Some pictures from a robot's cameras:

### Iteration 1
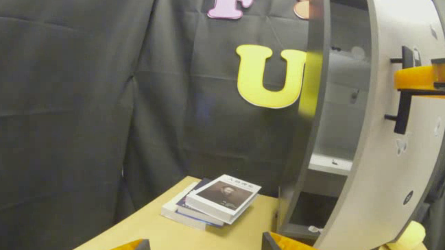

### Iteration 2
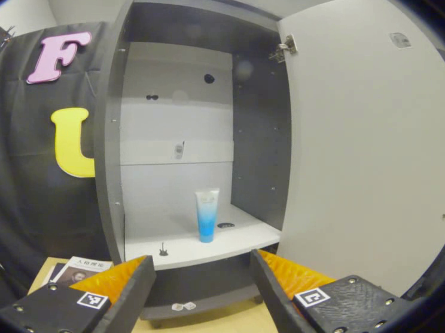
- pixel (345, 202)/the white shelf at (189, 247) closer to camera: pixel (345, 202)
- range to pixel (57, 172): 57 cm
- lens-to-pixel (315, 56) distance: 29 cm

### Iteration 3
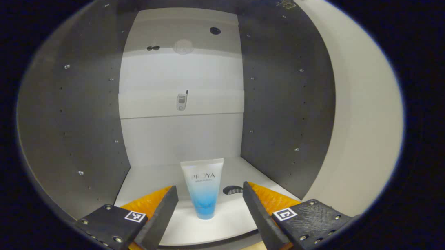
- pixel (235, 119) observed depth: 42 cm
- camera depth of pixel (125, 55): 25 cm
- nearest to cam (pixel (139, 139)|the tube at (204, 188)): the tube at (204, 188)

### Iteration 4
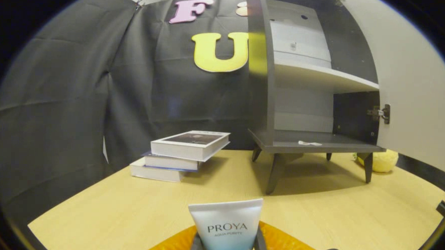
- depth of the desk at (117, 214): 24 cm

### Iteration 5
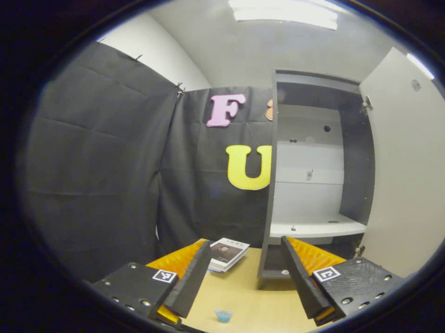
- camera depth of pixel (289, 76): 46 cm
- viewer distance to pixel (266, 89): 108 cm
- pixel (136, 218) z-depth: 82 cm
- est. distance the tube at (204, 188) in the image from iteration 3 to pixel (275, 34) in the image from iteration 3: 37 cm

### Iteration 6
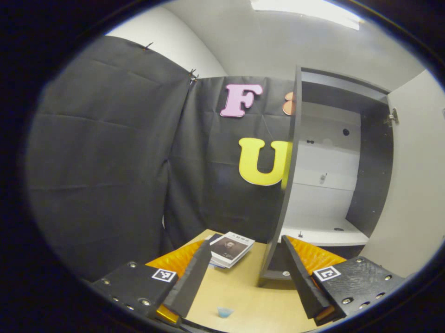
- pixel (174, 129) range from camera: 110 cm
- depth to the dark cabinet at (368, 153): 45 cm
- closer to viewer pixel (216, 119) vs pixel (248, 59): pixel (216, 119)
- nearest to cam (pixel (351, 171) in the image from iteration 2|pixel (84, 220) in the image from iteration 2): pixel (351, 171) in the image from iteration 2
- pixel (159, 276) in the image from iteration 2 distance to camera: 50 cm
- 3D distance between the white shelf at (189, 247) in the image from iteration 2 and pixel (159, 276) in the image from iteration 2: 27 cm
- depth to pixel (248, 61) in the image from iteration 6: 182 cm
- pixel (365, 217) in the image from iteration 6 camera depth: 38 cm
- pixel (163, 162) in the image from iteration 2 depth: 57 cm
